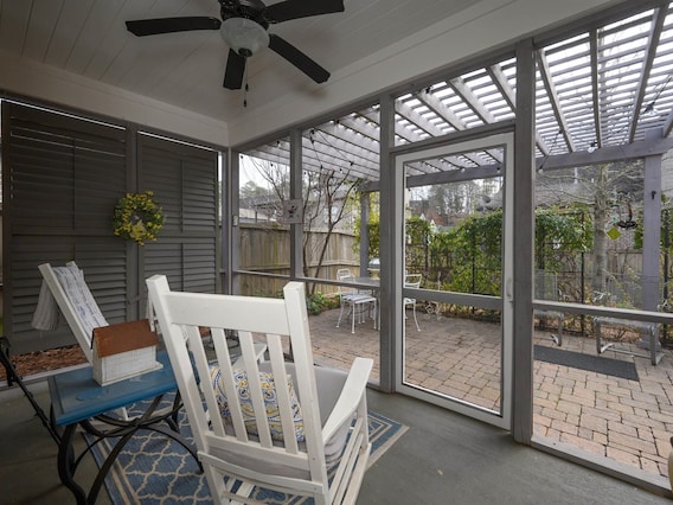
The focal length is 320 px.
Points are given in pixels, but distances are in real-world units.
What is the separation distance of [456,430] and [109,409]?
2.06 meters

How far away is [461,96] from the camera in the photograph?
2493mm

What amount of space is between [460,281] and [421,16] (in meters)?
1.99

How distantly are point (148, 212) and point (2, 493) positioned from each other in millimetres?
2544

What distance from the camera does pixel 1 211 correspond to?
291cm

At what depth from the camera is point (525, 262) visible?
2.08 metres

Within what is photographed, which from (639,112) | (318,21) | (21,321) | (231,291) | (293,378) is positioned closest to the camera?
(293,378)

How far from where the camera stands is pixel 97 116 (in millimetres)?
3360

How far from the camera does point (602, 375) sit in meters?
2.47

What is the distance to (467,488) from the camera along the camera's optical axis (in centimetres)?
169

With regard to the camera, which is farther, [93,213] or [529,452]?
[93,213]

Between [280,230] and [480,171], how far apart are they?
235 centimetres

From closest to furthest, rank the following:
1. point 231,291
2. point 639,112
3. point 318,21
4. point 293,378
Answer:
point 293,378 → point 639,112 → point 318,21 → point 231,291

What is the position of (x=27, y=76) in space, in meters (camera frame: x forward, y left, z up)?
(2.95, 2.78, 1.58)

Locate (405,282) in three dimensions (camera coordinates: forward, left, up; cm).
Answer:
(280, -61, -26)

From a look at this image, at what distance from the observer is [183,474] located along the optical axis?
181cm

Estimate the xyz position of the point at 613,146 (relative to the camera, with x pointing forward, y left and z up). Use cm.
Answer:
(204, -178, 68)

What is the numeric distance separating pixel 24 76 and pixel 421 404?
14.7 feet

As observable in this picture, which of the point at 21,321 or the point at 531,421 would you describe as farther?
the point at 21,321

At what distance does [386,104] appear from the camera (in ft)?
9.05

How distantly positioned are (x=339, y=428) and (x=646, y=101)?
2.54m

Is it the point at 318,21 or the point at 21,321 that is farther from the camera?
the point at 21,321

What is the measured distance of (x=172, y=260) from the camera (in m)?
3.91
